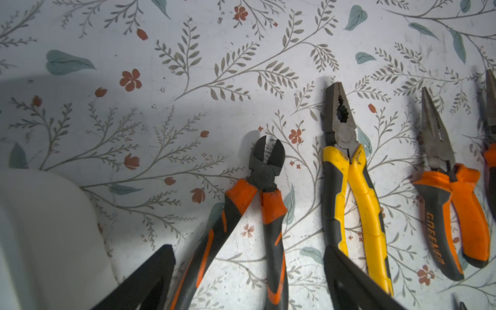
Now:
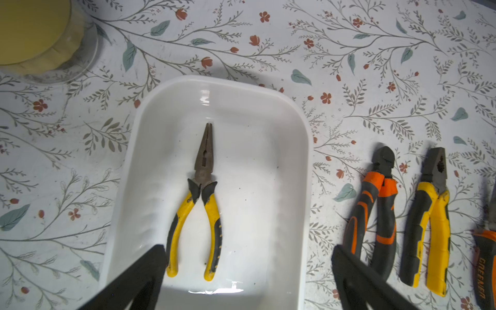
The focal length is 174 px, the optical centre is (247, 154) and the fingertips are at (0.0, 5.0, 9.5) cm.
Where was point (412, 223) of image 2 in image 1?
[327, 217]
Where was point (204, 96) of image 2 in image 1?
out of view
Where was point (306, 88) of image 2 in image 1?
[86, 78]
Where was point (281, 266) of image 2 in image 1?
out of view
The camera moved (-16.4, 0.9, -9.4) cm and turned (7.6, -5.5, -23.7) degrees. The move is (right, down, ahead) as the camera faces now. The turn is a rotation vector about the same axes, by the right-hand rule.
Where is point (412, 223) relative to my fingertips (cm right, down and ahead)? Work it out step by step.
In image 1: (327, 217)
Lens distortion: small
Corrected for the turn = (327, 217) rotated by (-7.6, 5.5, 23.7) degrees = (313, 282)
Shift in x = 313 - 412 = -99 px
Pixels from centre = 313 - 247 = 66 px
Depth = (focal length * move right - pixels from centre * move ahead) / shift = (174 * (-16.4) - 66 * (-9.4)) / (-99) = (-2853.6 - (-620.4)) / (-99) = -2233.2 / (-99) = 22.6 cm
Right of the camera ~ 21.5 cm
Down from the camera ~ 8.3 cm
From the fingertips = (right, down, depth) - fingertips = (21.5, 8.3, 22.6) - (0.0, 5.0, 9.5) = (21.5, 3.3, 13.1) cm
Between the fingers? no
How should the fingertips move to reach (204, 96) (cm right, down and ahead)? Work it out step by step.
In image 1: out of view, so can't triangulate
Depth ~ 19.3 cm
Right of the camera ~ -4.7 cm
Down from the camera ~ -6.0 cm
From the fingertips = (right, down, depth) - fingertips = (-4.7, -6.0, 19.3) - (0.0, 5.0, 9.5) = (-4.7, -11.0, 9.8) cm
Between the fingers? no
